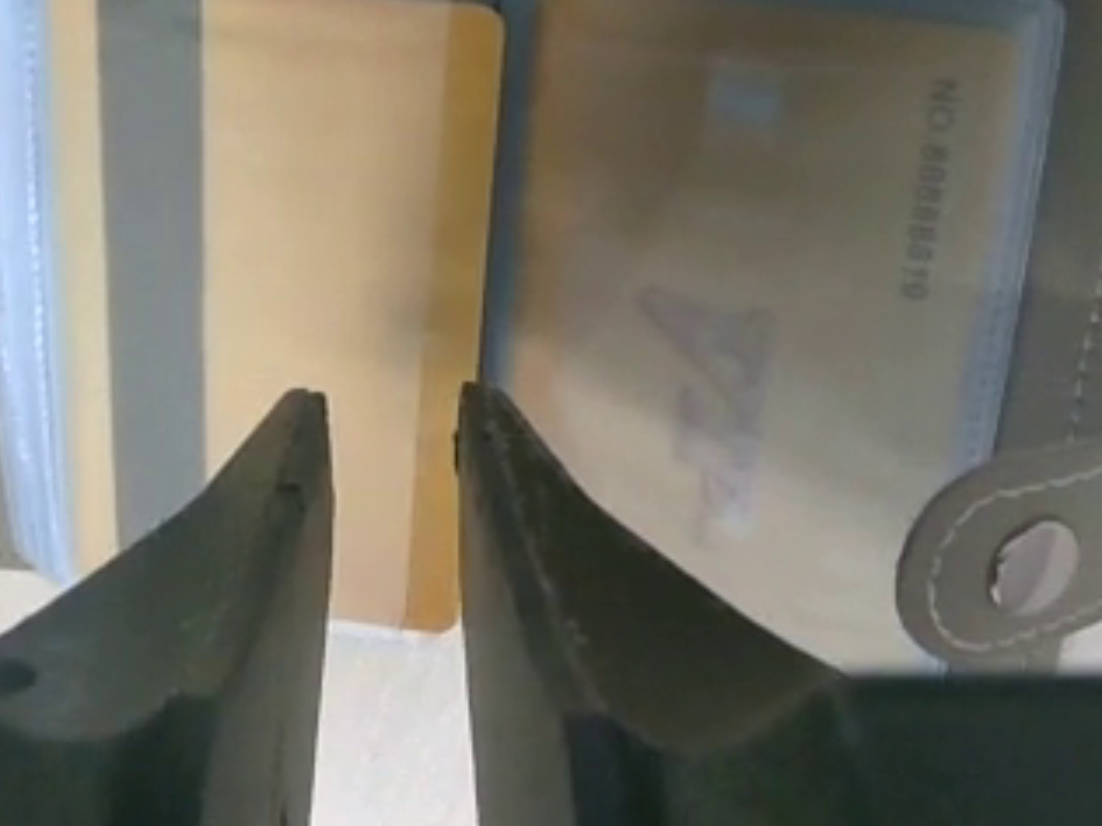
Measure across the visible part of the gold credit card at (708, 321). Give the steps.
Actual size ≈ 6.0 cm
Edge pixels: (513, 299), (1006, 356)
Size in the image = √((1006 − 513)² + (356 − 299)²) = 496 px
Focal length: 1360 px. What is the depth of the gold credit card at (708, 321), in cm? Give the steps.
Distance = focal length × actual size / size in the image = 1360 × 6.0 / 496 = 16.5 cm
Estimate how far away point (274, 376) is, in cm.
17.3
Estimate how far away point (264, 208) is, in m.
0.165
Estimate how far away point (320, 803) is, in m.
0.231
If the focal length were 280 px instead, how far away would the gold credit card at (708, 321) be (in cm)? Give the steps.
Distance = focal length × actual size / size in the image = 280 × 6.0 / 496 = 3.4 cm
